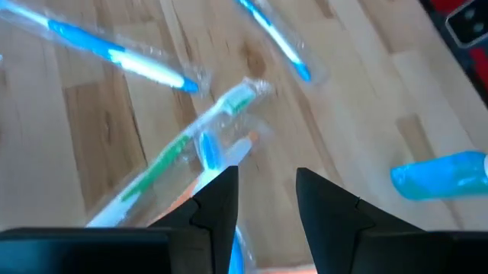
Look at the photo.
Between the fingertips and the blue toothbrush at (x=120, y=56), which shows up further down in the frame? In the frame, the fingertips appear further down.
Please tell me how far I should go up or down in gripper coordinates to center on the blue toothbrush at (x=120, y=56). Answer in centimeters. The TCP, moving up or down in the gripper's frame to center on the blue toothbrush at (x=120, y=56), needs to go 5.1 centimeters up.
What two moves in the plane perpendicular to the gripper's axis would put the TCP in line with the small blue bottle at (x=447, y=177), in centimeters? You'd move 13.5 centimeters to the right and 3.1 centimeters down.
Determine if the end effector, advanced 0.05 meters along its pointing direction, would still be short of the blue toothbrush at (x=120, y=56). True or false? True.
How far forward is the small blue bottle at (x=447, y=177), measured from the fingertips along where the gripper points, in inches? Roughly 2.3 inches ahead of the tips.
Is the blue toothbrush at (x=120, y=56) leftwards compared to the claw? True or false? True.
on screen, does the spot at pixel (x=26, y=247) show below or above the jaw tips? The spot at pixel (x=26, y=247) appears below the jaw tips in the picture.
